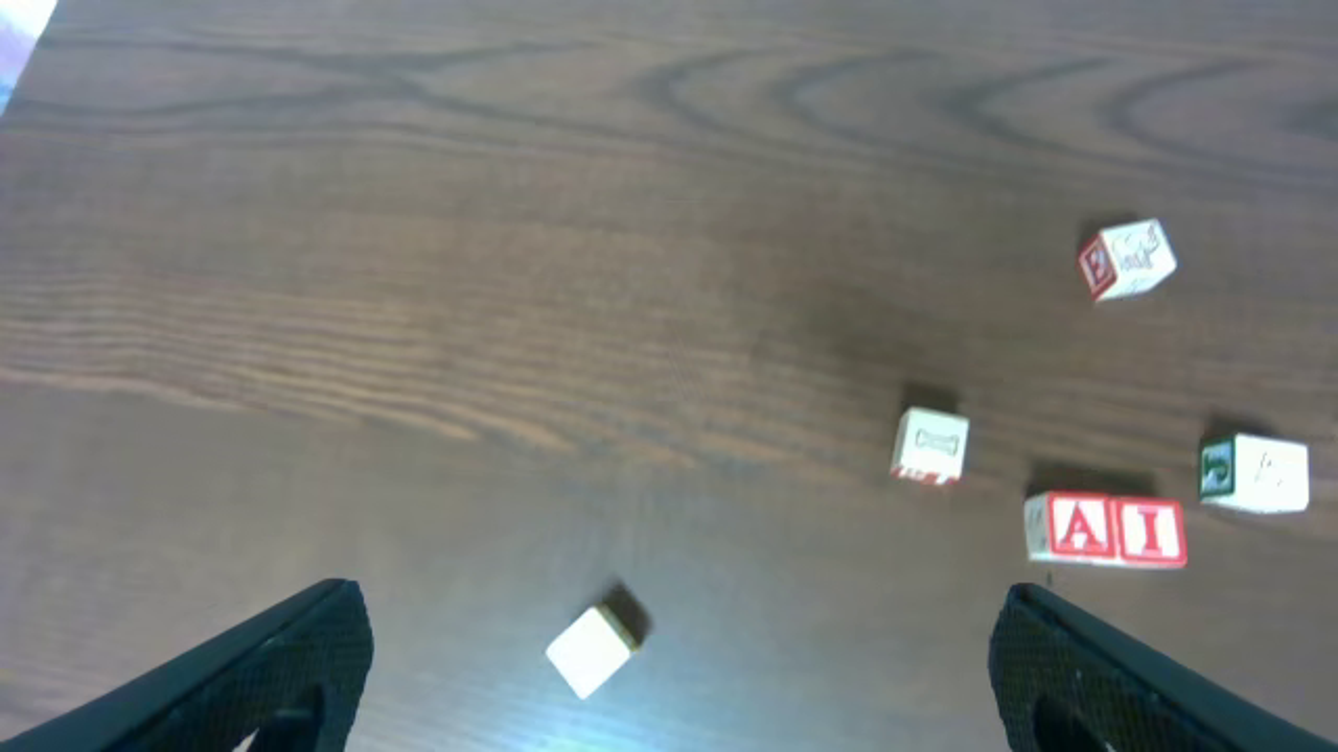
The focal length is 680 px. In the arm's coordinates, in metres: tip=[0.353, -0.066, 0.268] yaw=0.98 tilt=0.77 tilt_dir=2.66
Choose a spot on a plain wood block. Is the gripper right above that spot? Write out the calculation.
Plain wood block: pixel (931, 431)
Going straight down, the gripper lands at: (724, 601)
Error right in the picture ~ 0.105 m
Error up in the picture ~ 0.082 m
Picture right, in the arm's axes = (cos(yaw), sin(yaw)) = (cos(0.98), sin(0.98)) = (0.557, 0.830)
Picture up, in the arm's axes = (-sin(yaw), cos(yaw)) = (-0.830, 0.557)
Move = error right * picture right + error up * picture up = 0.105 * (0.557, 0.830) + 0.082 * (-0.830, 0.557) = (-0.010, 0.133) m
Goal = tip + move = (0.353, -0.066) + (-0.010, 0.133) = (0.343, 0.067) m
Distance to move = sqrt((-0.010)**2 + 0.133**2) = 0.133 m
Lined up (within 0.02 m)? 0.133 >= 0.02, so no
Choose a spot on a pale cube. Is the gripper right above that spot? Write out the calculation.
Pale cube: pixel (1251, 466)
Going straight down, the gripper lands at: (724, 601)
Error right in the picture ~ 0.250 m
Error up in the picture ~ 0.062 m
Picture right, in the arm's axes = (cos(yaw), sin(yaw)) = (cos(0.98), sin(0.98)) = (0.557, 0.830)
Picture up, in the arm's axes = (-sin(yaw), cos(yaw)) = (-0.830, 0.557)
Move = error right * picture right + error up * picture up = 0.250 * (0.557, 0.830) + 0.062 * (-0.830, 0.557) = (0.088, 0.242) m
Goal = tip + move = (0.353, -0.066) + (0.088, 0.242) = (0.441, 0.176) m
Distance to move = sqrt(0.088**2 + 0.242**2) = 0.258 m
Lined up (within 0.02 m)? 0.258 >= 0.02, so no
